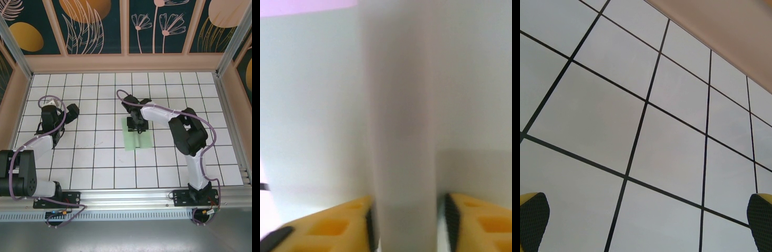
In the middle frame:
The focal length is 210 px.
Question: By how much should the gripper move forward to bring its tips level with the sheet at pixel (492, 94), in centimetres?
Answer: 0.7 centimetres

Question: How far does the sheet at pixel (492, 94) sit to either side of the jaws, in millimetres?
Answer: Right by 29 millimetres

